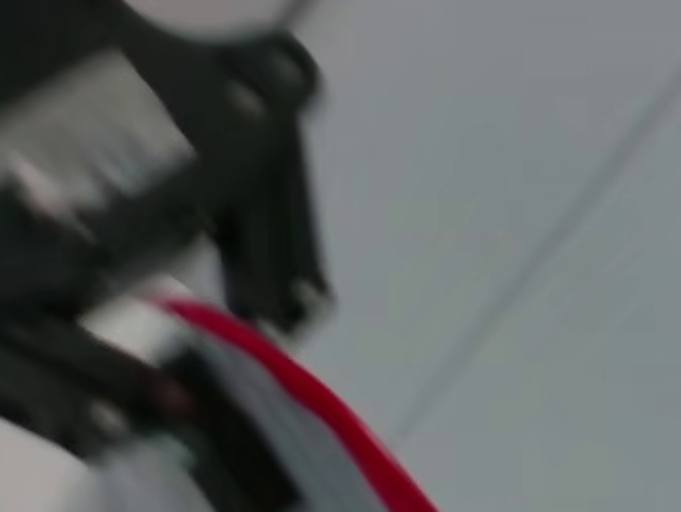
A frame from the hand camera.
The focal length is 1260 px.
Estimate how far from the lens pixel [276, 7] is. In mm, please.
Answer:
It's 825 millimeters away.
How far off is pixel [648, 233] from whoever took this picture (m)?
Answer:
Its depth is about 0.598 meters.
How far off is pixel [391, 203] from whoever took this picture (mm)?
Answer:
Around 697 millimeters.
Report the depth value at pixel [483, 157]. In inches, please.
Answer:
Roughly 26.2 inches.
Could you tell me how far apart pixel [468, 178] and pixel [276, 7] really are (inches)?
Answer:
It's about 8.8 inches.
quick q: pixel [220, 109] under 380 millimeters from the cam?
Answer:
Yes
